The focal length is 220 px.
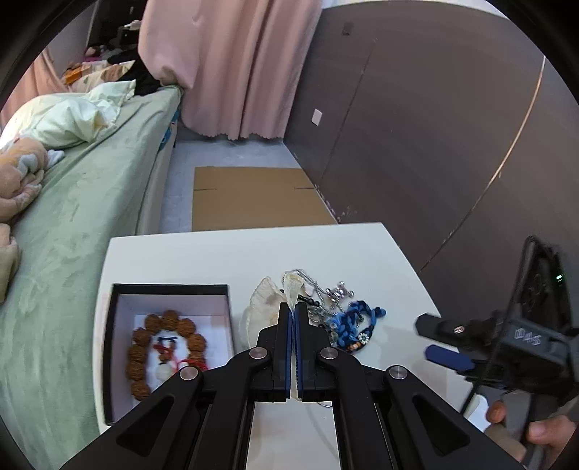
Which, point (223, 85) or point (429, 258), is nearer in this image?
point (429, 258)

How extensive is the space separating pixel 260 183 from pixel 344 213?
47.5 centimetres

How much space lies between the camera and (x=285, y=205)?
105.8 cm

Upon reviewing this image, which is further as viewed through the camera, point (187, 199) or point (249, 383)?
point (187, 199)

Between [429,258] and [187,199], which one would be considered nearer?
[429,258]

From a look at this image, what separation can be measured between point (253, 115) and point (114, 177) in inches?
49.13

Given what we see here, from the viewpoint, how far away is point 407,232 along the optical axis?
689 mm

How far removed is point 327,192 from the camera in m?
1.129

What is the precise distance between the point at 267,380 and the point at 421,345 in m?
0.250

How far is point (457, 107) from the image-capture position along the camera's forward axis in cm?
41.0

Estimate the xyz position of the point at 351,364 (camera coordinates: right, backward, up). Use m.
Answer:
(0.022, -0.071, -0.041)

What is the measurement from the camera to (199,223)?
86.2cm

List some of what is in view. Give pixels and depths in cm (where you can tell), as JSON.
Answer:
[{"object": "box", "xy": [172, 287], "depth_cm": 15.8}, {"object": "brown bead bracelet", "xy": [165, 352]}]

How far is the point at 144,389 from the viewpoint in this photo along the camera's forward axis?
0.125 meters

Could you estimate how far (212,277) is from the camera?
0.234 m

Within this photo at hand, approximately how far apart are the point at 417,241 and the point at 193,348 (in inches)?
27.89

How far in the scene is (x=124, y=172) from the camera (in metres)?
0.331

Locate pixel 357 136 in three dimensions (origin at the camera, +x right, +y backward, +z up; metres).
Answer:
(0.290, -0.850, 0.502)
